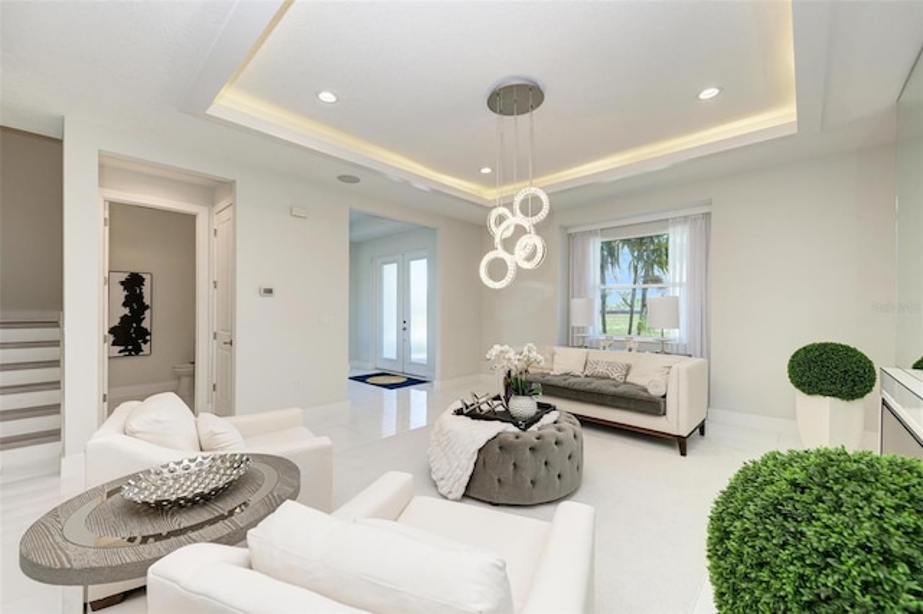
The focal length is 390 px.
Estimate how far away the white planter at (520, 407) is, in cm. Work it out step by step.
Edge pixels: (507, 407), (538, 407)
Actual size ≈ 23.4 cm
Size in pixels = 538 - 507 = 31 px
Distance from the camera = focal length × actual size / size in pixels = 390 × 23.4 / 31 = 294.4 cm
